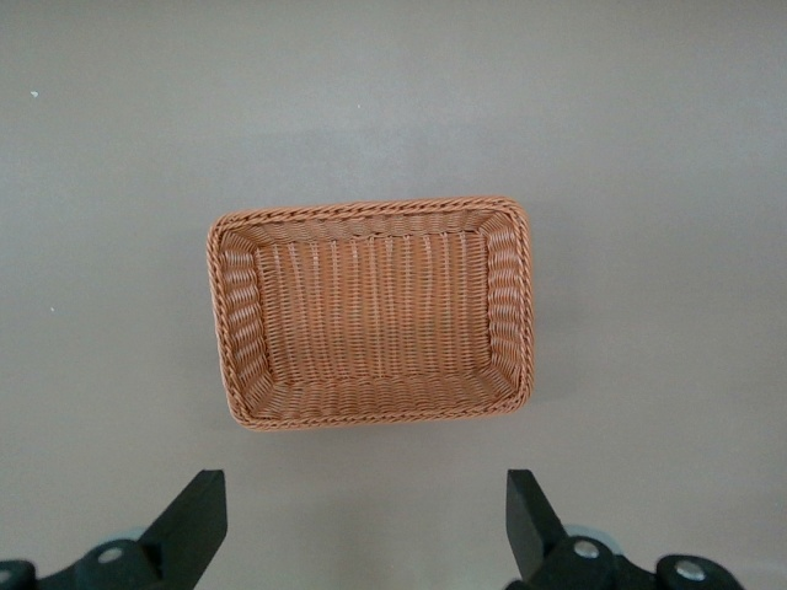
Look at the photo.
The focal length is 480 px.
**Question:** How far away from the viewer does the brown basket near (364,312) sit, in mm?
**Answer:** It's 574 millimeters away.

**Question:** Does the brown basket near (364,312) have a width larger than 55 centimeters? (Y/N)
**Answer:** N

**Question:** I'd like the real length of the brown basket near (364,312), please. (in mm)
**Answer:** About 335 millimeters.

